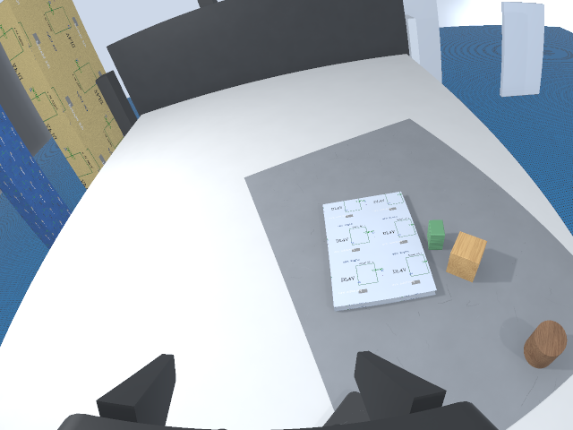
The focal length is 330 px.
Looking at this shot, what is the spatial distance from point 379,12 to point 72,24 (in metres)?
1.632

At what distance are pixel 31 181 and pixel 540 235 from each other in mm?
2273

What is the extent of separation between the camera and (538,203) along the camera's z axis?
46.7 centimetres

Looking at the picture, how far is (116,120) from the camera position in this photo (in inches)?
70.25

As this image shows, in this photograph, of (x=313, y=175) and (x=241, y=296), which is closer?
(x=241, y=296)

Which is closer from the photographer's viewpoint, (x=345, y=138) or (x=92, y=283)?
(x=92, y=283)

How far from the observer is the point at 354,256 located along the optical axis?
0.474 meters

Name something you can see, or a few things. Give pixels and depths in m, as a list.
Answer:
- book (375, 253): 0.470 m
- cylinder (545, 344): 0.278 m
- block (466, 256): 0.389 m

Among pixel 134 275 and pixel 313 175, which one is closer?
pixel 134 275

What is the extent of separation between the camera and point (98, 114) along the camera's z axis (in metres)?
1.610

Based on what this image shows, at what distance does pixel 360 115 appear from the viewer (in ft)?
2.644

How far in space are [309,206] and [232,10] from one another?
83.7 cm

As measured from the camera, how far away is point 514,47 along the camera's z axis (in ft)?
6.290

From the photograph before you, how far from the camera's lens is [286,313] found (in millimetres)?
443

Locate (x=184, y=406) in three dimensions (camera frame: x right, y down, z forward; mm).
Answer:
(-125, 248, 361)

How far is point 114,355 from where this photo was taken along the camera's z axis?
0.434m

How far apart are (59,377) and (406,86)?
1091mm

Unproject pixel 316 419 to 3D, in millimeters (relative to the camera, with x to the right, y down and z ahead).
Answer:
(40, 232, 325)
